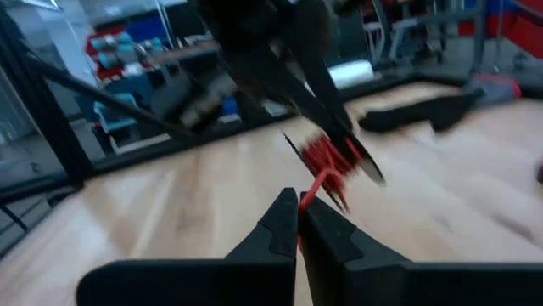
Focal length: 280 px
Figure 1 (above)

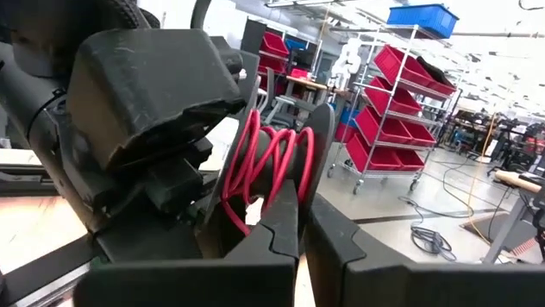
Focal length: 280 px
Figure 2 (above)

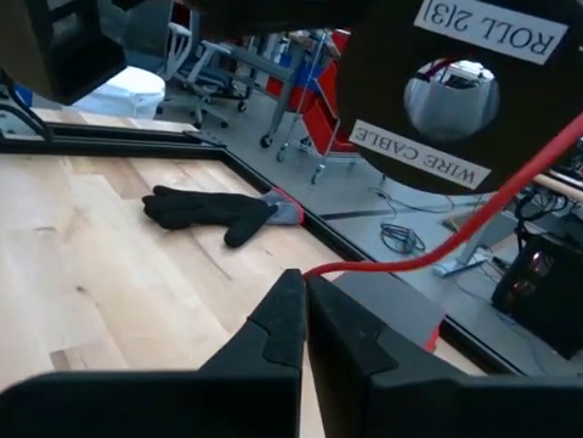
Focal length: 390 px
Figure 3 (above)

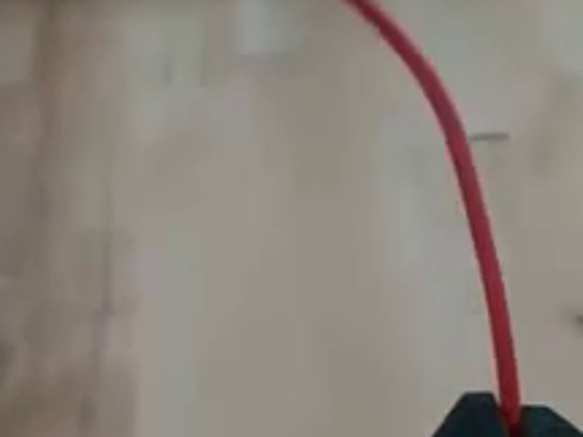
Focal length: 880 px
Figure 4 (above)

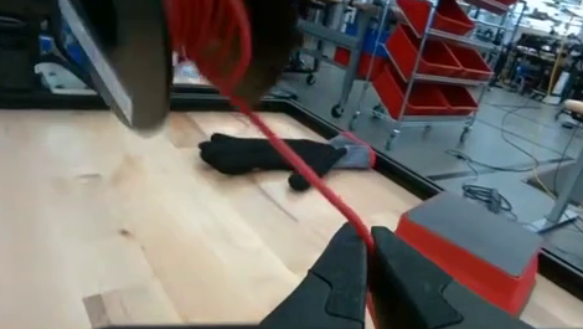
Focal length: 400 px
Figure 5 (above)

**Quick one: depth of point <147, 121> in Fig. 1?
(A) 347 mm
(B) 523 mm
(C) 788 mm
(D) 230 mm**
B

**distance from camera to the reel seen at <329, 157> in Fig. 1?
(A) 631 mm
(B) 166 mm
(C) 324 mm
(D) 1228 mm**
B

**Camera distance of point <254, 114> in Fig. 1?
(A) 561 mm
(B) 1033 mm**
A

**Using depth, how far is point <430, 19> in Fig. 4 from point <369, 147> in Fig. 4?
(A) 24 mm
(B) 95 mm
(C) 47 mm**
B

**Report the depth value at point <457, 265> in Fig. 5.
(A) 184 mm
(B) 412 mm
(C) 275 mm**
C

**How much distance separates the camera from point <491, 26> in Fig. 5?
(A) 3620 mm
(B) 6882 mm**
A

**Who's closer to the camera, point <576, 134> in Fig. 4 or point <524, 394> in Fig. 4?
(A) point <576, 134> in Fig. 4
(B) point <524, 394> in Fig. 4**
B

